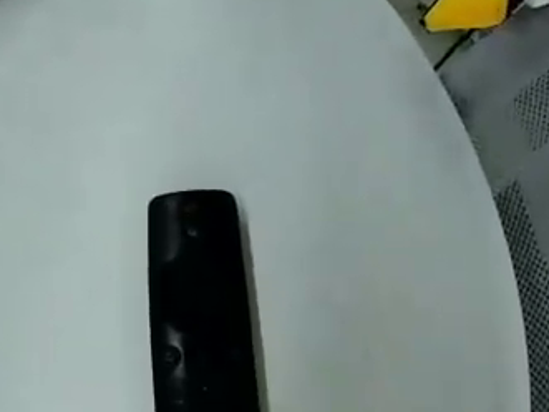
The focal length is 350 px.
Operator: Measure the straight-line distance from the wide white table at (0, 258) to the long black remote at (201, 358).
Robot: Estimated: 11.7 centimeters.
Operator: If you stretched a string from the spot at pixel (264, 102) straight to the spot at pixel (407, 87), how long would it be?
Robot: Roughly 10.3 centimeters in a straight line.
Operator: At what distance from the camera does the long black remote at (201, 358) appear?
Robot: Its depth is about 10.3 centimeters.
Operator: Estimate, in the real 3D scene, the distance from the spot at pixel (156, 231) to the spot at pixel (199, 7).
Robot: roughly 20.9 centimeters
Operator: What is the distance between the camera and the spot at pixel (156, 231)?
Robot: 12.3 centimeters, roughly.
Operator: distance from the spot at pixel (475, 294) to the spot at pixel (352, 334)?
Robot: Estimated: 7.3 centimeters.
